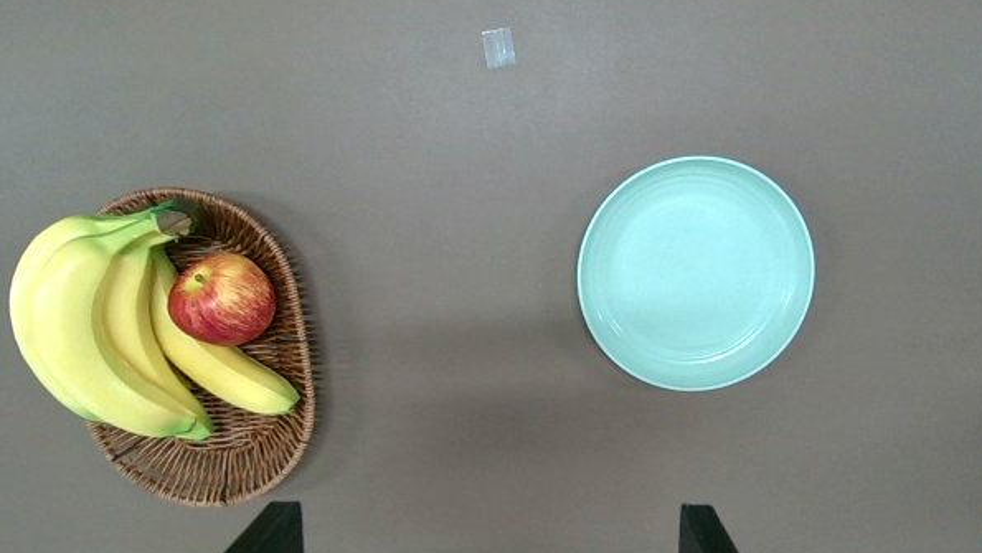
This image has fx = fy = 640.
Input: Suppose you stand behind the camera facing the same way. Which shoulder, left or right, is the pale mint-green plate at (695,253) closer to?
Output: right
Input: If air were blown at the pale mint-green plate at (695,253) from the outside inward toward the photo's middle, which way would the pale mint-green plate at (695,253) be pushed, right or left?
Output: left
